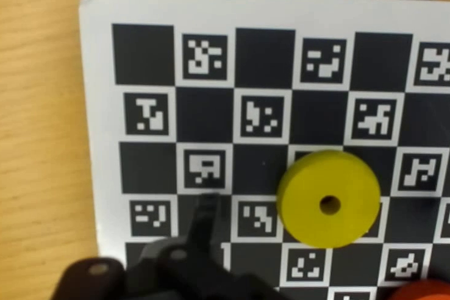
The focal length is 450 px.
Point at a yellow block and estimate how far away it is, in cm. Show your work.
Location: (310, 201)
Opposite edges: (276, 199), (380, 199)
Apparent size = 380 - 276 = 104 px
Real size: about 3.7 cm
Depth = focal length * real size / apparent size = 450 * 3.7 / 104 = 16.0 cm
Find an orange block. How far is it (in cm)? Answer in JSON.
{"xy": [429, 295], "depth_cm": 17.2}
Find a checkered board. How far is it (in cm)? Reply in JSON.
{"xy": [207, 8], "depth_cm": 14.5}
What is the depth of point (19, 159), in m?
0.174
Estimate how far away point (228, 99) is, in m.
0.154
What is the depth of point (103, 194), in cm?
16.2
